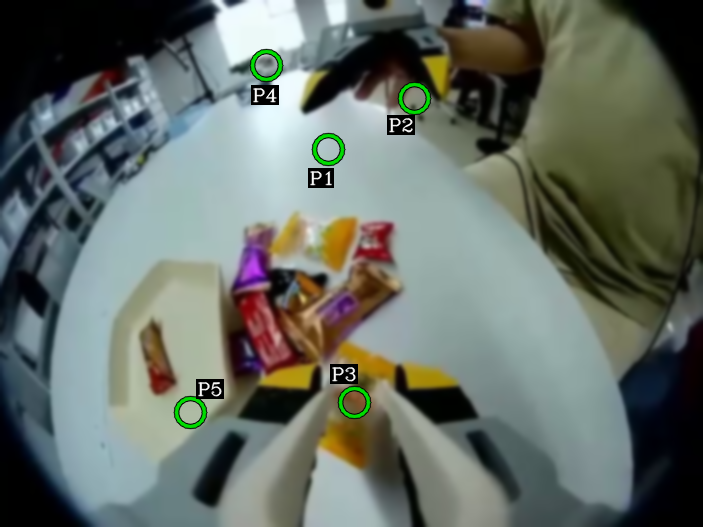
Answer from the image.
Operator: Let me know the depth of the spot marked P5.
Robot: Close to 13.5 centimetres.
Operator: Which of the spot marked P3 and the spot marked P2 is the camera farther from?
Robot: Farther: the spot marked P2
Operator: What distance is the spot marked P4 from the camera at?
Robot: Approximately 218.1 centimetres.
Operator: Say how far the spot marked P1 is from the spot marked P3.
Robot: ~32.5 centimetres
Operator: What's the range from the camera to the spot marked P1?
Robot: 32.5 centimetres from the camera.
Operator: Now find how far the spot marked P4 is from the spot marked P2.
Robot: The distance is about 199.6 centimetres.
